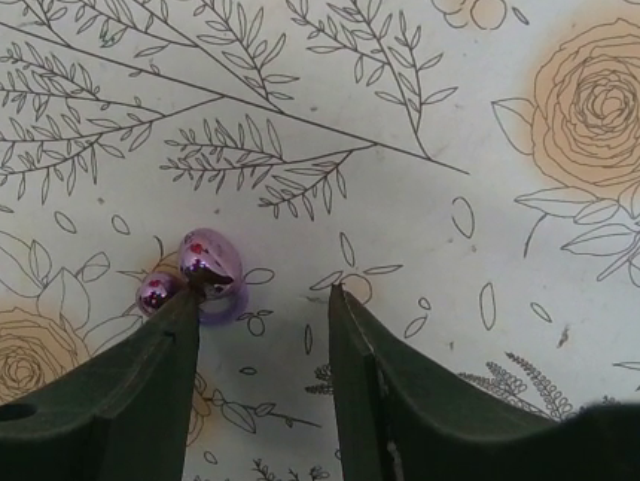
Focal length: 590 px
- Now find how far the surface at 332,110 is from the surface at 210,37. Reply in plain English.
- About 35 mm.
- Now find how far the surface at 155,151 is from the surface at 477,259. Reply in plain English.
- About 88 mm.
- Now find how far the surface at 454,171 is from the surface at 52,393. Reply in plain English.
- About 107 mm.
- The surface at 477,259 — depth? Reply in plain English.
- Looks like 155 mm.
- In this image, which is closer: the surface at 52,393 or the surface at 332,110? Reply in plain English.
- That would be the surface at 52,393.
